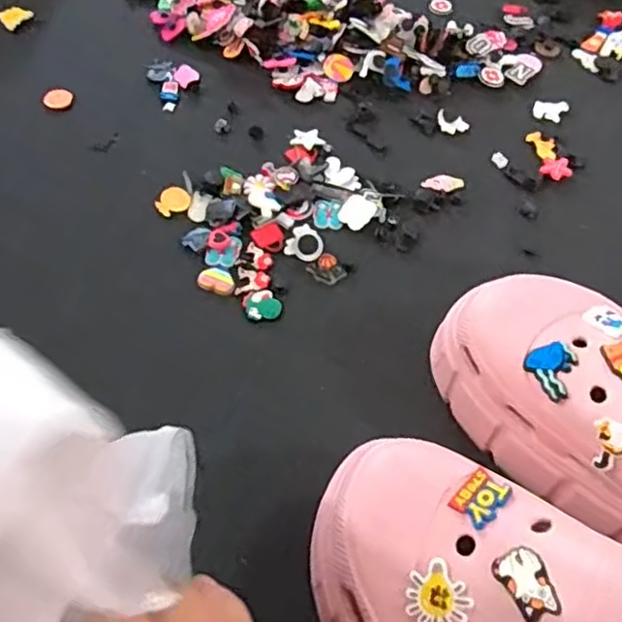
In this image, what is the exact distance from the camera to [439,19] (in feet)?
2.07

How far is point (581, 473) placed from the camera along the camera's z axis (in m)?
0.34

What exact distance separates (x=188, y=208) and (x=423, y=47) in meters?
0.27

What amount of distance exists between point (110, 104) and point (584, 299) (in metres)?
0.41

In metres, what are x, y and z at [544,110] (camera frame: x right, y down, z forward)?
(0.206, -0.179, 0.559)

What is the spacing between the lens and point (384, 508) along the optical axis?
0.30m

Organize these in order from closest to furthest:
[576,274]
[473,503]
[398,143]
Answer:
[473,503], [576,274], [398,143]

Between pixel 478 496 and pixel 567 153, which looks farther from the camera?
pixel 567 153

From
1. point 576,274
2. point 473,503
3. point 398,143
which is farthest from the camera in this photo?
point 398,143

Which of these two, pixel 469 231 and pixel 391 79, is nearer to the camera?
pixel 469 231

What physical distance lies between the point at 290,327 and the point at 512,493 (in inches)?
7.45

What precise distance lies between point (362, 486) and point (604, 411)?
0.399 ft

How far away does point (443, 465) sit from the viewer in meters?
0.31

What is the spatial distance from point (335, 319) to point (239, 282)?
7.2cm

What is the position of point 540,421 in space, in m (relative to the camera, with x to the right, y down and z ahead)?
(0.118, 0.056, 0.337)

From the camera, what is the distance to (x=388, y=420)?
1.333 ft

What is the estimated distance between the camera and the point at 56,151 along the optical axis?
0.50 meters

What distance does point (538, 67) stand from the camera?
0.59 meters

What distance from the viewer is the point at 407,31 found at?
57.9 cm

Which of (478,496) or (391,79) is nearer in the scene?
(478,496)

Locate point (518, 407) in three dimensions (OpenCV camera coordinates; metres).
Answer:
(0.109, 0.049, 0.344)

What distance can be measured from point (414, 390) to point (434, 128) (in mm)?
248

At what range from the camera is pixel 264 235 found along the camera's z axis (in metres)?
0.47
